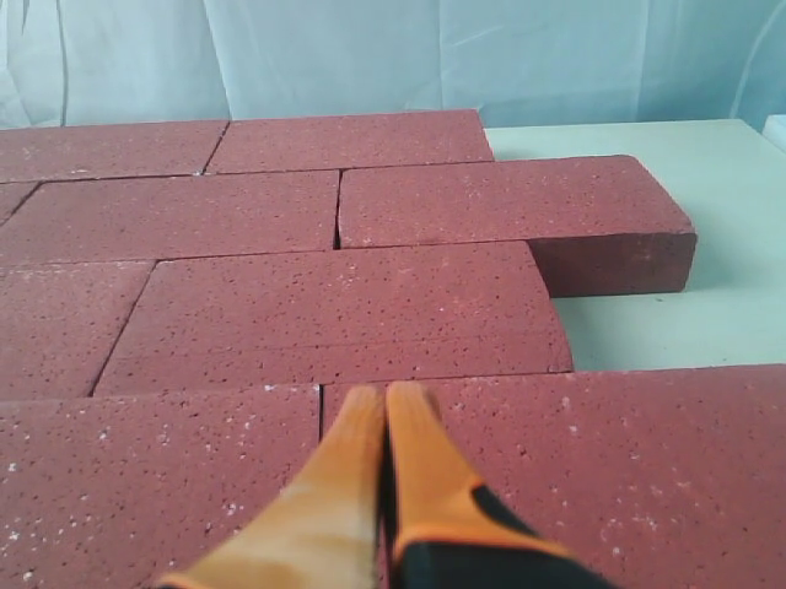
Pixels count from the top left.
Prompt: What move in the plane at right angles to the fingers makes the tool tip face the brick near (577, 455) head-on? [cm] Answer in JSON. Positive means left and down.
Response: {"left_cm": -8, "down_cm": 9}

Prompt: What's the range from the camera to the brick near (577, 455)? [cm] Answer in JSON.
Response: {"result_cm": 26}

